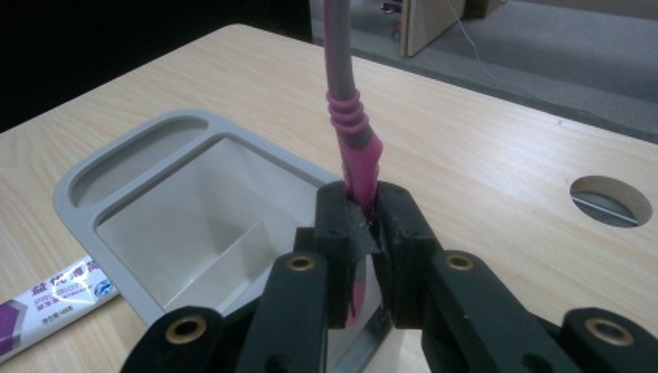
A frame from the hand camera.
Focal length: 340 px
From the viewpoint of this photo, point <587, 70> is 146.0 cm away.
The distance separating point <509, 241> and point <511, 59> is roughly 163.9 cm.
Of point <511, 59> and point <509, 241>, the one sitting further away is point <511, 59>.
Between point <221, 86> and point <632, 243>, the one lying at greater depth is point <221, 86>.
